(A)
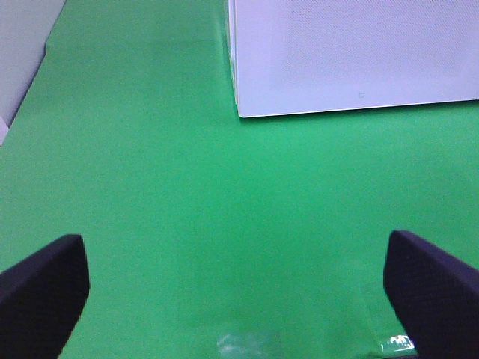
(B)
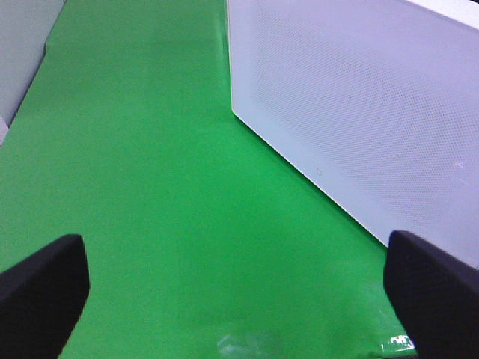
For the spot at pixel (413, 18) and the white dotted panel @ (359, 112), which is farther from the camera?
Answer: white dotted panel @ (359, 112)
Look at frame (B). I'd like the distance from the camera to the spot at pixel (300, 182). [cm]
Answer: 47.4
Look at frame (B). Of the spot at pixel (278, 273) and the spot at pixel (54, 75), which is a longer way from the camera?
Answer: spot at pixel (54, 75)
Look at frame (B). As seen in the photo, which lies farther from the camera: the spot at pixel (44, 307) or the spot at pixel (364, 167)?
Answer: spot at pixel (364, 167)
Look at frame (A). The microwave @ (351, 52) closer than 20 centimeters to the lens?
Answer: No.
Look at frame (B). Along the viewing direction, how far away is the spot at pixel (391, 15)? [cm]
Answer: 27.5
